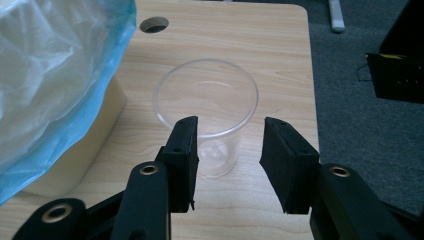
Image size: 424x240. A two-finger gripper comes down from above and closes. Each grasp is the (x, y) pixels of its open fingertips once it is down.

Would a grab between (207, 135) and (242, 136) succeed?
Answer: No

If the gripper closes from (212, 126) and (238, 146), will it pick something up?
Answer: Yes

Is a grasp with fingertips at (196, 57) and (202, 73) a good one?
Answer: Yes

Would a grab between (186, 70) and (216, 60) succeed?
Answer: No

